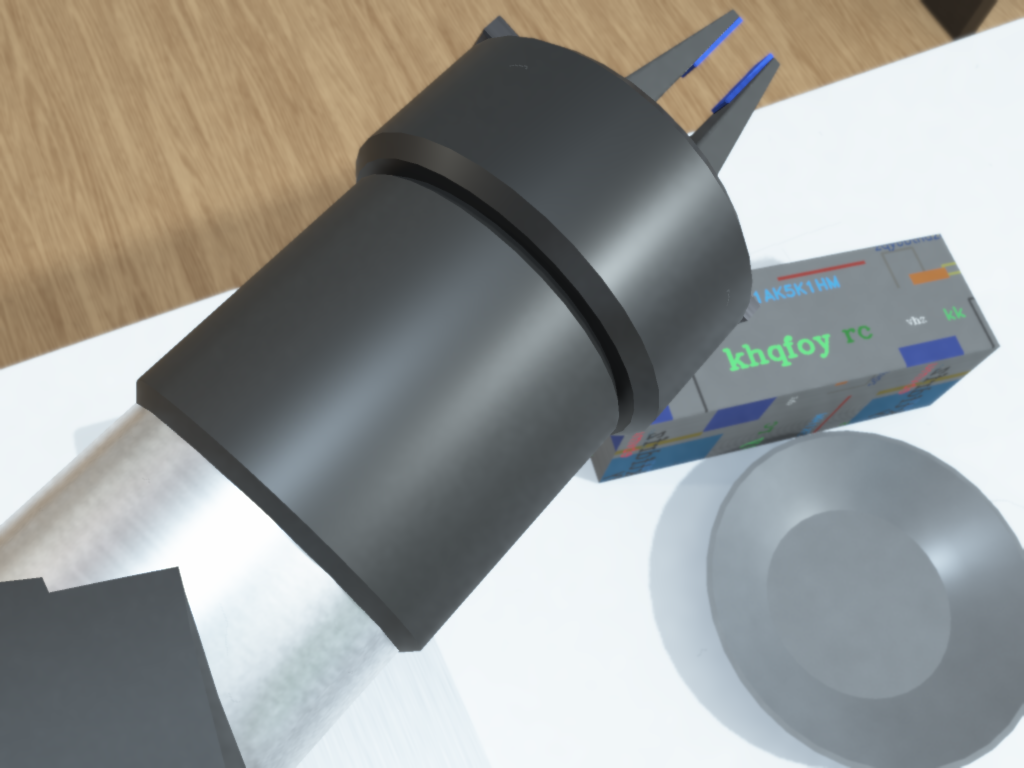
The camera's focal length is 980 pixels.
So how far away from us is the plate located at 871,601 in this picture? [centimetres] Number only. 49.2
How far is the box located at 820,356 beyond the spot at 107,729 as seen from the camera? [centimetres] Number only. 33.3
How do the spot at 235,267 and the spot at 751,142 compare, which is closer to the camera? spot at 751,142
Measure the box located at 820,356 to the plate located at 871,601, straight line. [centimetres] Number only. 12.9
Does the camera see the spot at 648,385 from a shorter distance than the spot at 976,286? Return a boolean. true
